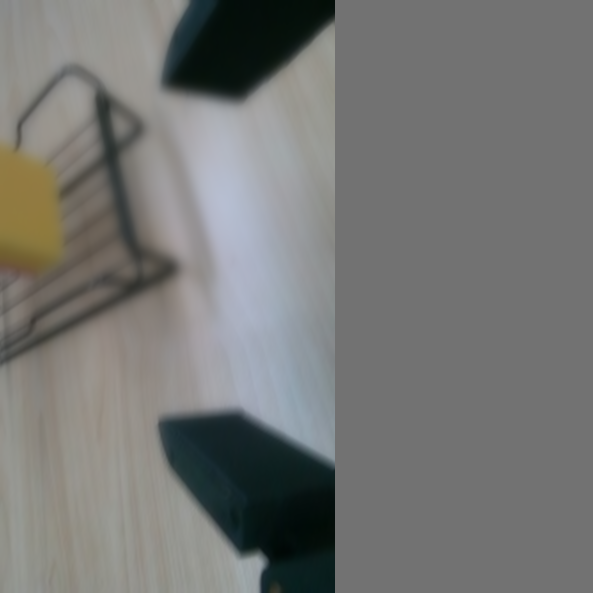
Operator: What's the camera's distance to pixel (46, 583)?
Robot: 9.5in
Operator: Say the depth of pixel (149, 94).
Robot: 10.2in
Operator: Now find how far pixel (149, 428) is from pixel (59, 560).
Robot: 4.4in
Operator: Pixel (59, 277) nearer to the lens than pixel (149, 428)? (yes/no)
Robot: no
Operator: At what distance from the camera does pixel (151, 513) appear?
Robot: 8.1in
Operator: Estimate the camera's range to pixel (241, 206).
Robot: 8.0in
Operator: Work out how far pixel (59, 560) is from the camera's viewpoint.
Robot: 9.4in
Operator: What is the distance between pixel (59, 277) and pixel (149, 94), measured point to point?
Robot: 5.7in
